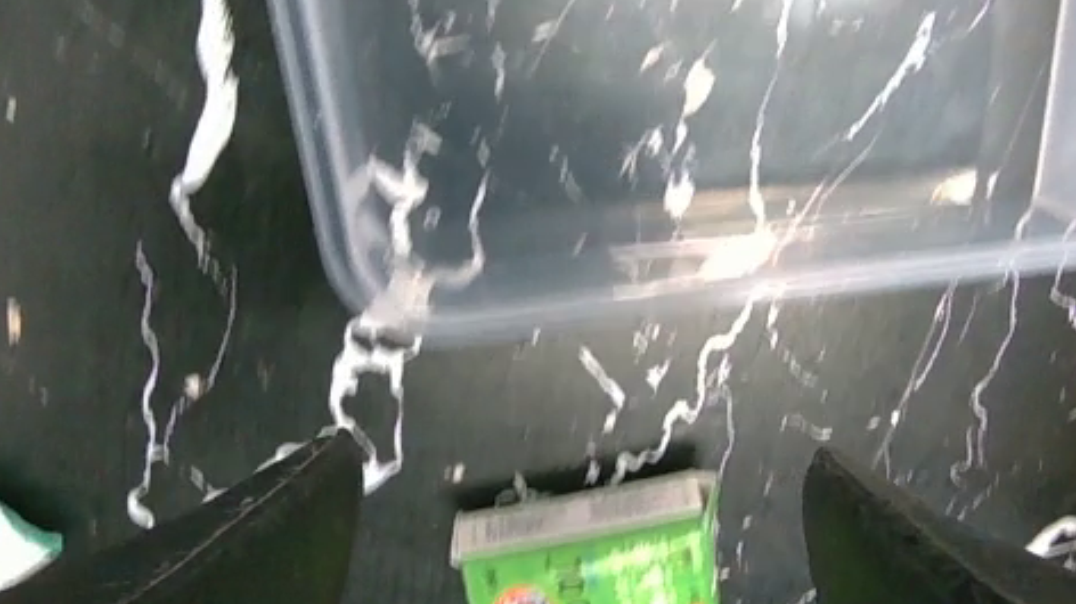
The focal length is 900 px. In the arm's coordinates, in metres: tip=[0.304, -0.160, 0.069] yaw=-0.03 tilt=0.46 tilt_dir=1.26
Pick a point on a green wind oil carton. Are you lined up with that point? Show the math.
Green wind oil carton: at (607, 564)
Going straight down, the gripper lands at: (550, 335)
Error right in the picture ≈ 0.009 m
Error up in the picture ≈ -0.048 m
Picture right, in the arm's axes = (cos(yaw), sin(yaw)) = (cos(-0.03), sin(-0.03)) = (1.000, -0.030)
Picture up, in the arm's axes = (-sin(yaw), cos(yaw)) = (0.030, 1.000)
Move = error right × picture right + error up × picture up = 0.009 × (1.000, -0.030) + (-0.048) × (0.030, 1.000) = (0.008, -0.048) m
Target = tip + move = (0.304, -0.160) + (0.008, -0.048) = (0.312, -0.208) m
Length of the move = √(0.008² + (-0.048)²) = 0.049 m
Lined up (within 0.02 m)? 0.049 ≥ 0.02, so no
